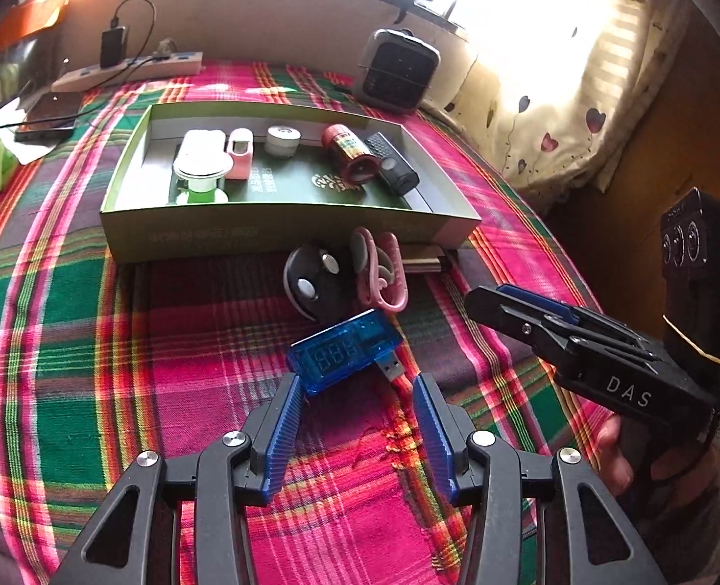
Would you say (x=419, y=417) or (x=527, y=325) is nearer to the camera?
(x=419, y=417)

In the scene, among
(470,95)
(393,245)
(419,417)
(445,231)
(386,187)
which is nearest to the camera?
(419,417)

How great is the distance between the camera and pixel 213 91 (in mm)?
276

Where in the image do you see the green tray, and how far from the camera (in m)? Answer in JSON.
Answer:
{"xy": [283, 232], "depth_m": 0.153}

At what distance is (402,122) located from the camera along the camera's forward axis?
409mm

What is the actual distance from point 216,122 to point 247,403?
222 millimetres

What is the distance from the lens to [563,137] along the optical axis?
51.0 centimetres

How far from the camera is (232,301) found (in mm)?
139

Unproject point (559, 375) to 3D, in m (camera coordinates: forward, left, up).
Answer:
(0.093, -0.076, -0.031)

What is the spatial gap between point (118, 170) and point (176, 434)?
137mm

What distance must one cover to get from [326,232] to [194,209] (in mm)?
73

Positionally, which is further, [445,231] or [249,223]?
[445,231]

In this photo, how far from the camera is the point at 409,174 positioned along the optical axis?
0.229 m

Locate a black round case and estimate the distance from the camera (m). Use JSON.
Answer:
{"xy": [310, 279], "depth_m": 0.138}

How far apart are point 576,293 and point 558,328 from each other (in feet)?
0.854

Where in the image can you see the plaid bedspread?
(87,337)

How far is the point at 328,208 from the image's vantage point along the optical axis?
0.150 metres

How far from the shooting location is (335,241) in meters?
0.174

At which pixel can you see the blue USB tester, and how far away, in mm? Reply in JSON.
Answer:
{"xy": [345, 352], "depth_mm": 129}

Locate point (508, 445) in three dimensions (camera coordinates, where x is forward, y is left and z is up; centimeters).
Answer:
(6.9, -4.1, -4.2)

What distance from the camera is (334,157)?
23.8 cm
